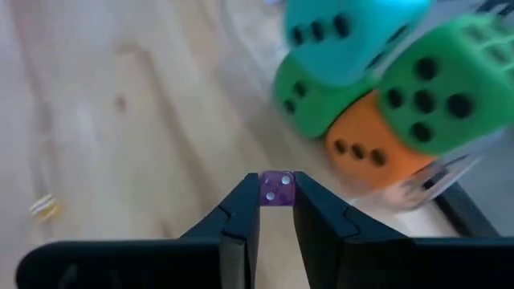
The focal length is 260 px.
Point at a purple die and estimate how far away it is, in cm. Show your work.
Position in the image: (278, 190)
Opposite edges: (277, 171), (277, 205)
Size in pixels = 205 − 171 = 34 px
Physical size ≈ 1.3 cm
Depth = focal length × physical size / size in pixels = 260 × 1.3 / 34 = 9.9 cm
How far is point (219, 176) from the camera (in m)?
0.26
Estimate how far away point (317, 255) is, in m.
0.08
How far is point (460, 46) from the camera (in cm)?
16.1
